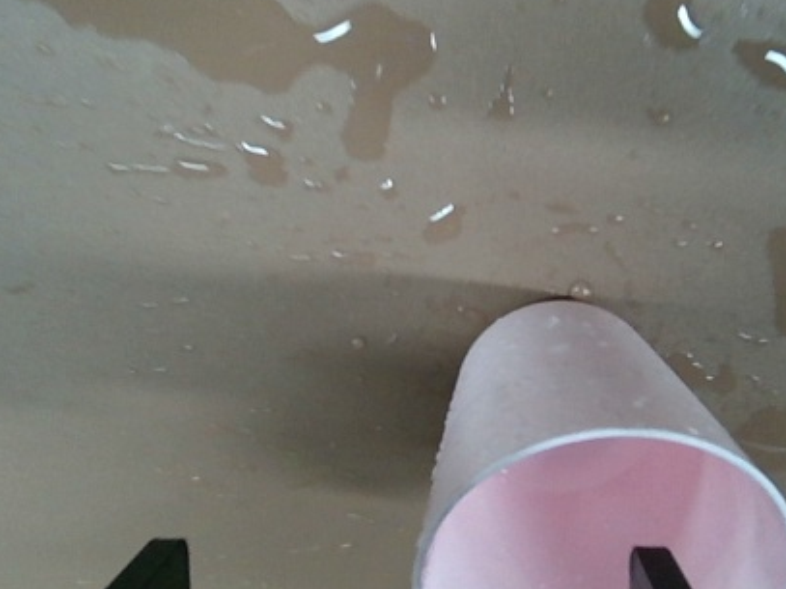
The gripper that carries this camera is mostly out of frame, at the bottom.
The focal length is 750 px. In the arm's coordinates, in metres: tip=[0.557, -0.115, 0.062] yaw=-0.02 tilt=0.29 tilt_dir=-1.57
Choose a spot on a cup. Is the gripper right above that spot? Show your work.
Cup: at (578, 458)
Going straight down, the gripper lands at: (411, 586)
Gap right in the image ≈ 0.046 m
Gap up in the image ≈ -0.006 m (measured parallel to the ground, though from here the point appears above the landing spot)
Image right, in the arm's axes = (cos(yaw), sin(yaw)) = (cos(-0.02), sin(-0.02)) = (1.000, -0.020)
Image up, in the arm's axes = (-sin(yaw), cos(yaw)) = (0.020, 1.000)
Move = gap right × image right + gap up × image up = 0.046 × (1.000, -0.020) + (-0.006) × (0.020, 1.000) = (0.046, -0.007) m
New position = tip + move = (0.557, -0.115) + (0.046, -0.007) = (0.603, -0.122) m
Length of the move = √(0.046² + (-0.007)²) = 0.047 m
Lined up (within 0.02 m)? 0.047 ≥ 0.02, so no
